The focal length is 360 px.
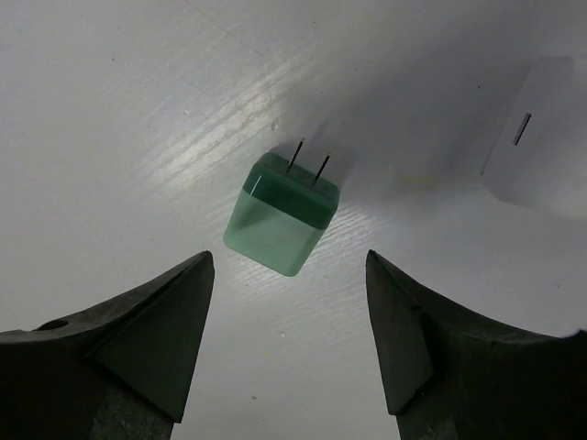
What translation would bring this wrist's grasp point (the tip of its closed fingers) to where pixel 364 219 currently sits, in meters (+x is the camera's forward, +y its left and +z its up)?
(0.029, -0.037, 0.018)

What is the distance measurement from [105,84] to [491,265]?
207mm

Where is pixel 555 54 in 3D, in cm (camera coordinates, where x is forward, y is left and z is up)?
(13.7, -9.8, 6.3)

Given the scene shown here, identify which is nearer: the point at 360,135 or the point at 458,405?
the point at 458,405

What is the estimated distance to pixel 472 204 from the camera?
0.167m

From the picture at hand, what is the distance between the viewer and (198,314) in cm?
13.0

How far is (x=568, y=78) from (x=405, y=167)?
2.59 inches

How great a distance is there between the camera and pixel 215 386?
245 millimetres

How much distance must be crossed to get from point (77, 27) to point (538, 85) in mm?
197

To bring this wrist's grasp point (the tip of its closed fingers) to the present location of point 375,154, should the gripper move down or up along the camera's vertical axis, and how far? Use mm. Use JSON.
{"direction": "up", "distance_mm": 48}

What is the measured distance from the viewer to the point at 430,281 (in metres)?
0.187

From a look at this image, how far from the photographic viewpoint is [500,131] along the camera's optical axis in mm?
153

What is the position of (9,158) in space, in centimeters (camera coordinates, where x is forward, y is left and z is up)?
(19.4, 15.9, 3.3)

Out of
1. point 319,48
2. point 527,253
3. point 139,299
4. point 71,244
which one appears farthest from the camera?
point 71,244

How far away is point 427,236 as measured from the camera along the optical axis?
177 millimetres

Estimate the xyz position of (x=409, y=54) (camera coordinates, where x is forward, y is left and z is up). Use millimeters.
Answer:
(146, -44, 67)

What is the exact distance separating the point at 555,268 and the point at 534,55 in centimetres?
10.0

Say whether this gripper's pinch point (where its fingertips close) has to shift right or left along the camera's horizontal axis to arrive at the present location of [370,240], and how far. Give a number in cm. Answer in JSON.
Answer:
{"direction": "right", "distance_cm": 4.0}

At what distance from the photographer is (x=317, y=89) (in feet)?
0.513

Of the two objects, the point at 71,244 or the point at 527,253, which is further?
the point at 71,244

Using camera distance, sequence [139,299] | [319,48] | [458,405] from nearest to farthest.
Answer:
[458,405], [139,299], [319,48]

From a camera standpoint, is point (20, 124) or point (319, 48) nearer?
point (319, 48)

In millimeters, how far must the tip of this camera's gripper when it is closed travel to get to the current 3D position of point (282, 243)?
13

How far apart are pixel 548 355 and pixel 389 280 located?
0.228 feet

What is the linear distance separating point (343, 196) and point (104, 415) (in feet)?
0.425

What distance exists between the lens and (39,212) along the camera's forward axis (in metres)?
0.206

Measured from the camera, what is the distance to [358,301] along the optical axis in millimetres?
198
